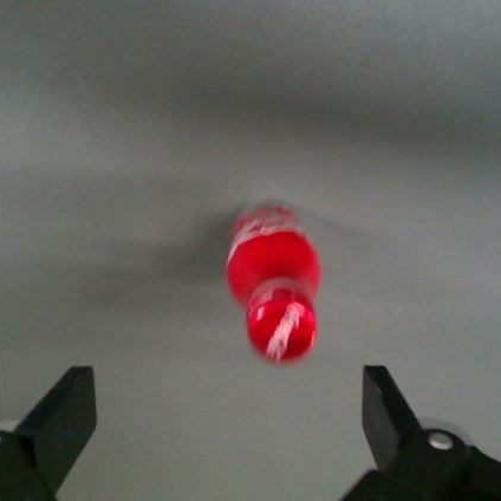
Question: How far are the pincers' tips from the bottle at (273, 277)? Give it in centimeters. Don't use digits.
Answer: Six centimetres

